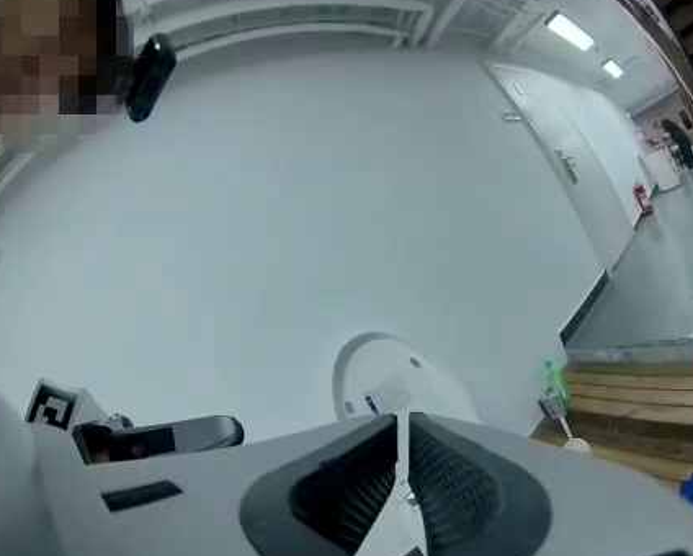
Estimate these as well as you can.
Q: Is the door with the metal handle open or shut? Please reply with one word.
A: Shut
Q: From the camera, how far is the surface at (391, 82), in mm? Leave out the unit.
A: 1245
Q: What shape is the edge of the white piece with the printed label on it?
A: Rounded, like an oval
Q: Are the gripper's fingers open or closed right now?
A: The gripper is almost closed, with just a narrow gap between its fingers.
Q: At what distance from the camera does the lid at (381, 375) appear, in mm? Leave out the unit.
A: 797
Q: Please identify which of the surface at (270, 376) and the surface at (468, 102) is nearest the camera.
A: surface at (270, 376)
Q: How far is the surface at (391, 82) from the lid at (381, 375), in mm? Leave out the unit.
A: 1556
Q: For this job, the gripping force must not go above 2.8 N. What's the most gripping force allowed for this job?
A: 2.8 N
